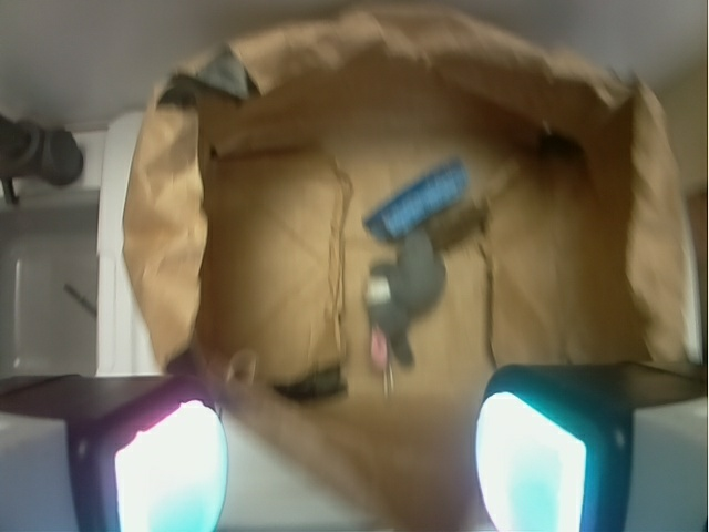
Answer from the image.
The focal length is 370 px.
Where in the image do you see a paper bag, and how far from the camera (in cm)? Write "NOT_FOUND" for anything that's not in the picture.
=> [155, 221], 15 cm
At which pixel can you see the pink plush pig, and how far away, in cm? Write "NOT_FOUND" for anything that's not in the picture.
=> NOT_FOUND
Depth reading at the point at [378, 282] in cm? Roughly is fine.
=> About 23 cm.
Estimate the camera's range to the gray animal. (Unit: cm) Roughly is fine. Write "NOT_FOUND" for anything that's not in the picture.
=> About 22 cm.
